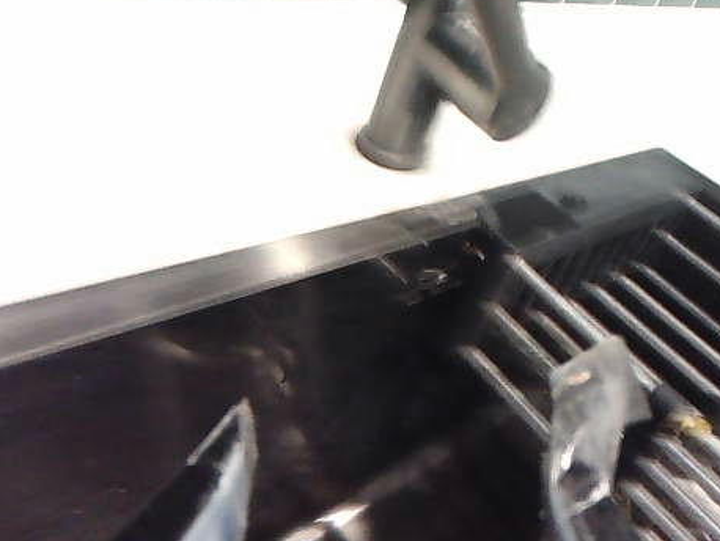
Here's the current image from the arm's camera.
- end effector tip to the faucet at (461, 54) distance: 25.3 cm.
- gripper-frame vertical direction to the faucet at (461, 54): Down.
